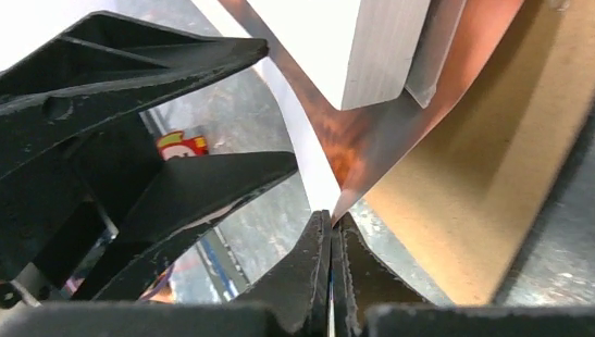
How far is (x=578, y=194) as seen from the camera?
10.3 cm

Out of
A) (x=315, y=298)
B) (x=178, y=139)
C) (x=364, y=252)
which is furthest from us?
(x=178, y=139)

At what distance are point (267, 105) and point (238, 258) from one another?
0.686 ft

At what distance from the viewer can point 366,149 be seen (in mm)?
156

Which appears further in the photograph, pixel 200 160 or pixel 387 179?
pixel 200 160

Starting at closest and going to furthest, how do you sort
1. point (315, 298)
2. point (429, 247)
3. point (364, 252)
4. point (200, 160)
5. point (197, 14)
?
point (315, 298), point (364, 252), point (429, 247), point (200, 160), point (197, 14)

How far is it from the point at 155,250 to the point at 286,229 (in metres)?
0.102

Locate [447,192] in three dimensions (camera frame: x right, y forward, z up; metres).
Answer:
(0.046, 0.139, -0.007)

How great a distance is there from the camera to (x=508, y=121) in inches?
4.39

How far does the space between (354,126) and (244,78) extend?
0.146m

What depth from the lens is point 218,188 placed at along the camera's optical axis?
225mm

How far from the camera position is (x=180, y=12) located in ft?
1.299

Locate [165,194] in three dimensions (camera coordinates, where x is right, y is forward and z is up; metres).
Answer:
(-0.063, 0.234, -0.012)

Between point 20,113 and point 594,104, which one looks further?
point 20,113

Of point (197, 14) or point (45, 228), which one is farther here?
point (197, 14)

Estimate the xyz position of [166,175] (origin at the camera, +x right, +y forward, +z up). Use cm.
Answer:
(-6.6, 24.7, -0.4)

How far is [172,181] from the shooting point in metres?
0.242

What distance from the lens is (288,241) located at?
0.297 meters

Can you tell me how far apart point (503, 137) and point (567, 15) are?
33mm

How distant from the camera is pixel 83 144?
0.208 m

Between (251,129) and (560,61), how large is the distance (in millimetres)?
227

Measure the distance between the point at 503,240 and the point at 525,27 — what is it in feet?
0.184

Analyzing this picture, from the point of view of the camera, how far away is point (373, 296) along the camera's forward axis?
0.080 m
